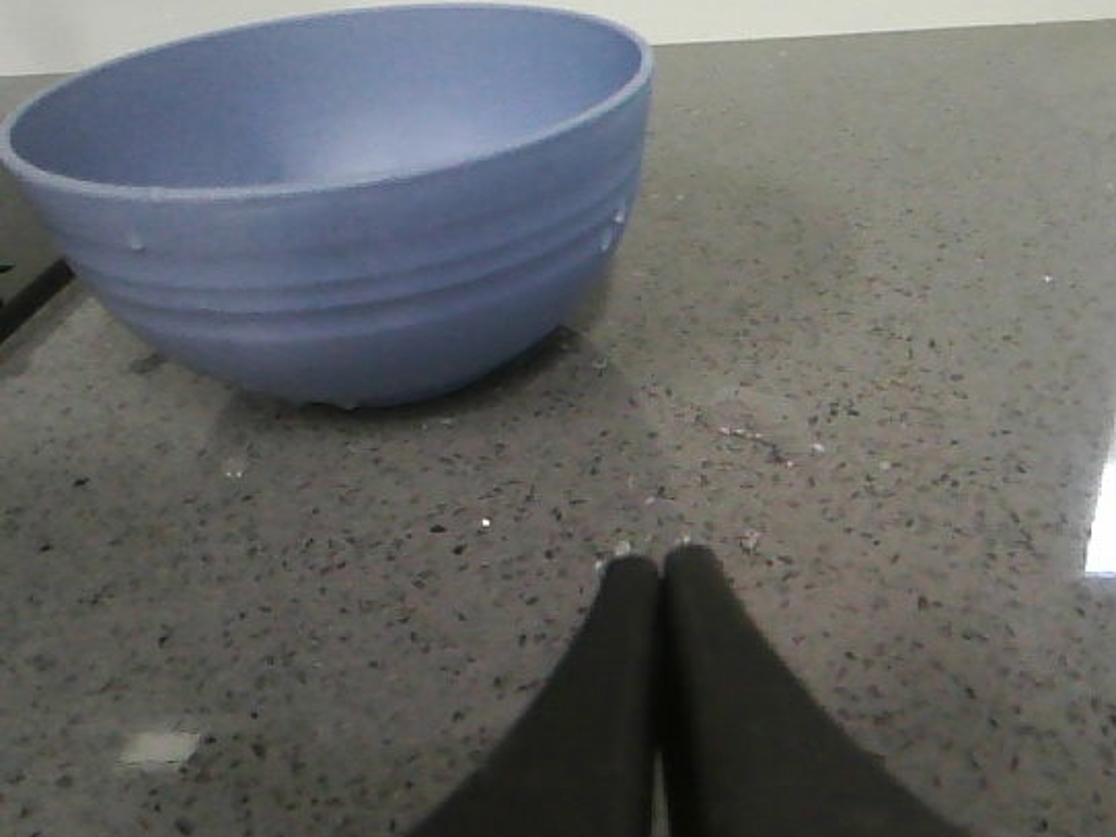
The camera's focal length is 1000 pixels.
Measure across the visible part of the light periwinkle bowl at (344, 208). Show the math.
Physical size ≈ 12.0 cm
Opposite edges: (55, 235), (636, 184)
Size in the image = √((636 - 55)² + (235 - 184)²) = 583 px
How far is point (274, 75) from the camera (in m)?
0.300
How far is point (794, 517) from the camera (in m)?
0.211
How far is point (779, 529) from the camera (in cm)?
20.7
